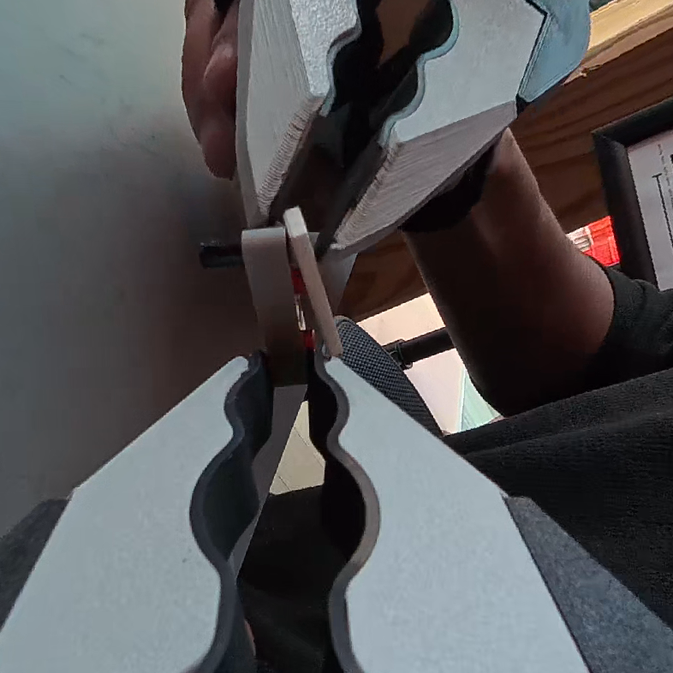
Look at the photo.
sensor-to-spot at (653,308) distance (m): 0.420
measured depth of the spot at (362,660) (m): 0.069
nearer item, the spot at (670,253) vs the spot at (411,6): spot at (411,6)
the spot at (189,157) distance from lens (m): 0.257
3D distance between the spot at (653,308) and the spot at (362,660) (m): 0.397
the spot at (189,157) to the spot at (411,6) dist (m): 0.094
